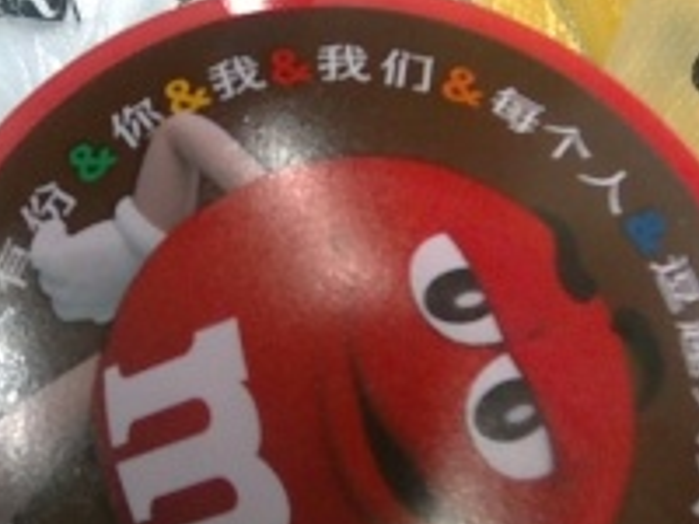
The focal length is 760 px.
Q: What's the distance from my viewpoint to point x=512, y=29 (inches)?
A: 2.2 inches
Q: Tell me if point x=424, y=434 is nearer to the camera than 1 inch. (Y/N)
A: N
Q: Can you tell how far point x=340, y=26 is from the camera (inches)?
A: 2.1 inches
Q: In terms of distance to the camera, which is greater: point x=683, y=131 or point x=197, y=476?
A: point x=683, y=131
